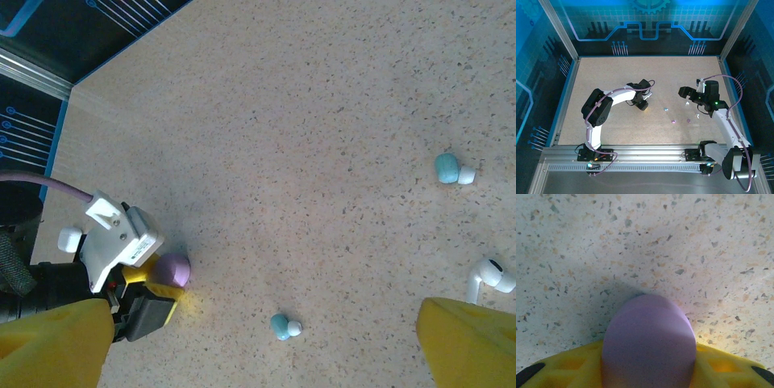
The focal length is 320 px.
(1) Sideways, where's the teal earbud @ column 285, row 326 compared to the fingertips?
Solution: Right 0.020 metres
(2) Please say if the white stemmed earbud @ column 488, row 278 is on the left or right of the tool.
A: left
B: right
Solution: B: right
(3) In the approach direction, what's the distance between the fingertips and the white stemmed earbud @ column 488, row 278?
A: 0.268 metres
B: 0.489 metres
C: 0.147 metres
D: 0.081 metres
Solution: D: 0.081 metres
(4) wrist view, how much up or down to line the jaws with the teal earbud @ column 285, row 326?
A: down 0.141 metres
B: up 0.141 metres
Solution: A: down 0.141 metres
